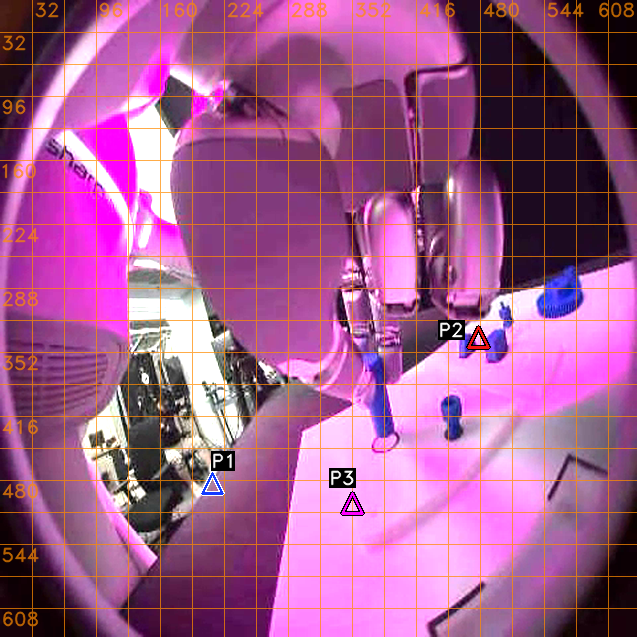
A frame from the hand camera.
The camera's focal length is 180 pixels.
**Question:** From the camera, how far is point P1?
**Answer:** I'd estimate 17.0 cm.

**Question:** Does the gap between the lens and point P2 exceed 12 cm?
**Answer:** yes

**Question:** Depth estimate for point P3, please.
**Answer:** It's roughly 8.8 cm from the lens.

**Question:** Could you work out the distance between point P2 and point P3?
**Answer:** Looks like 19.9 cm.

